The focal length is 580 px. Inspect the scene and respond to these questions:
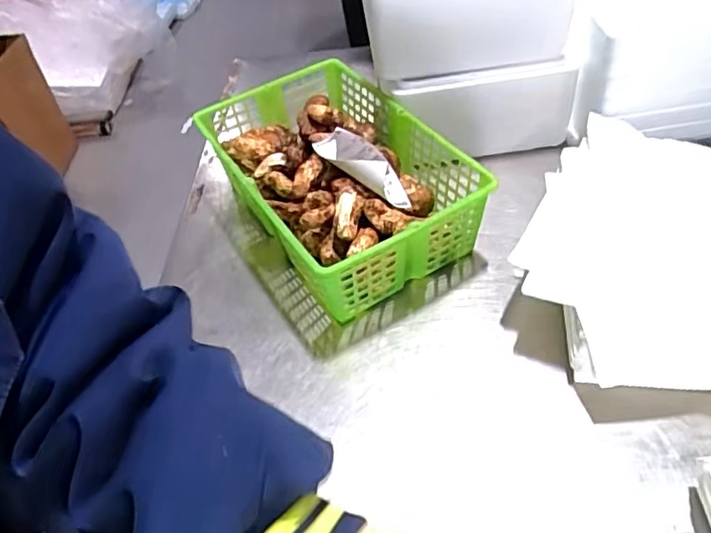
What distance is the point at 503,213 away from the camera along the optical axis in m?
0.718

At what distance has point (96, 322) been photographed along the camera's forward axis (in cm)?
29.0

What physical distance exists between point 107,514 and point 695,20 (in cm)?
69.2

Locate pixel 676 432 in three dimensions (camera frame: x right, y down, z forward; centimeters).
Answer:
(27.3, 14.2, 49.0)

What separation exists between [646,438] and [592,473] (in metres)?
0.055

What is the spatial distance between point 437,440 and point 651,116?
1.476 feet

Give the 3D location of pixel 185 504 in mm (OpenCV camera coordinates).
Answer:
(-70, 98, 237)

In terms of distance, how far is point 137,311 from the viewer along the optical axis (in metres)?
0.302

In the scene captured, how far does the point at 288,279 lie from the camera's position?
0.674m

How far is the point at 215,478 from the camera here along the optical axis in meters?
0.241

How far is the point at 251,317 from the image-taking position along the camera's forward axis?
2.110 ft

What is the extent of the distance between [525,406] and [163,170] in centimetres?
235.8

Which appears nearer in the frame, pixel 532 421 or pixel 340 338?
pixel 532 421

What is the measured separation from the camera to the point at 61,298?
0.289 m

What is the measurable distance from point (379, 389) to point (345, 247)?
6.27 inches

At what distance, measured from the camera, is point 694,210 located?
65.2 centimetres

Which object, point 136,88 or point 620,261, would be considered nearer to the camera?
point 620,261

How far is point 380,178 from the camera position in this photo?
25.65 inches

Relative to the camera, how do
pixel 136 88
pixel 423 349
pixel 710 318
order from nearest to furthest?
1. pixel 423 349
2. pixel 710 318
3. pixel 136 88

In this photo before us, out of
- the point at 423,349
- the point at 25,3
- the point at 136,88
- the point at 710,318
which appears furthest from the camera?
the point at 136,88

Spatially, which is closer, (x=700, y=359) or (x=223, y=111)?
(x=700, y=359)

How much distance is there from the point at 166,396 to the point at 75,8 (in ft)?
8.664

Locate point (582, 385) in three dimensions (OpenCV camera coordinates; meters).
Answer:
(0.210, 0.111, 0.533)
